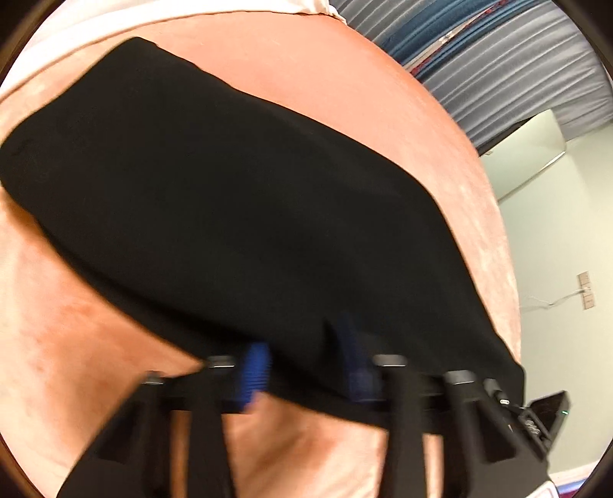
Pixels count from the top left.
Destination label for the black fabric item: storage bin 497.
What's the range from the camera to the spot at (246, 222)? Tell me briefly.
About 0.12 m from the camera.

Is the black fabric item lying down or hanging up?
Lying down.

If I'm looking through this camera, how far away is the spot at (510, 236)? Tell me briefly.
Maybe 1.35 m.

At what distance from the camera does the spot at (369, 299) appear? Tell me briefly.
The spot at (369, 299) sits about 0.15 m away.

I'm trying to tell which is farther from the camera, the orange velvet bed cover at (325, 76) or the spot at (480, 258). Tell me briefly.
the spot at (480, 258)

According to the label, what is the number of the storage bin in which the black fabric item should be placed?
The black fabric item should be placed in storage bin 497.

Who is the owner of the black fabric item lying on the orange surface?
The photo does not show who owns the black fabric item.

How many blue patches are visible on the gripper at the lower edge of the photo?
Two blue patches.

